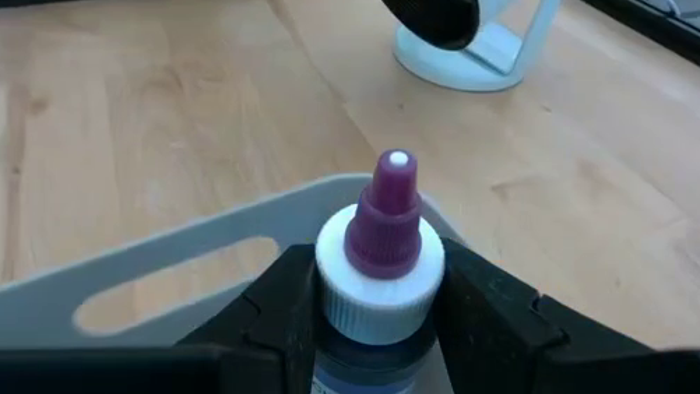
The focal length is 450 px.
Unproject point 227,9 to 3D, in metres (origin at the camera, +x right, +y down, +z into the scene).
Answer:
(-0.104, -0.159, 0.372)

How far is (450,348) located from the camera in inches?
3.59

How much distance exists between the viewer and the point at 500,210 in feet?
0.794

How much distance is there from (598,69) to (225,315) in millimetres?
376

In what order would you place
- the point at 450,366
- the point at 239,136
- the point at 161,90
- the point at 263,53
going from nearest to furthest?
the point at 450,366 → the point at 239,136 → the point at 161,90 → the point at 263,53

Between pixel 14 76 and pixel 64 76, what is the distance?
1.24 inches

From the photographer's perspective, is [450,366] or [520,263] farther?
[520,263]

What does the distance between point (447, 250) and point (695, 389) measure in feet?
0.196

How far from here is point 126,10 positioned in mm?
355

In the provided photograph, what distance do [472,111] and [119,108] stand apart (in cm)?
22.6

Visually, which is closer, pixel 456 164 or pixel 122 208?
pixel 122 208

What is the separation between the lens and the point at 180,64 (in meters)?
0.310

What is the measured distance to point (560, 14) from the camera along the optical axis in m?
0.418

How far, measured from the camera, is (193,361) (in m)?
0.036

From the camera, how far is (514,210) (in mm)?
243

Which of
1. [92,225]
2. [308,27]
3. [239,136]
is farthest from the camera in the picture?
[308,27]

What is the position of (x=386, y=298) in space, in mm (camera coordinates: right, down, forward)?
(7, 19, 88)

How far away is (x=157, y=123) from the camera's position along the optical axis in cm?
26.5

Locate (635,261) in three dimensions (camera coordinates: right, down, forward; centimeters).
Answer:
(13.8, 3.1, 22.7)

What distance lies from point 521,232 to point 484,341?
0.559 feet

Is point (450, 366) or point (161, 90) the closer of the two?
point (450, 366)

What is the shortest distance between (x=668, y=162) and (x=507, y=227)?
13.0 cm

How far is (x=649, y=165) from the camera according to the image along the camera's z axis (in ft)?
0.917
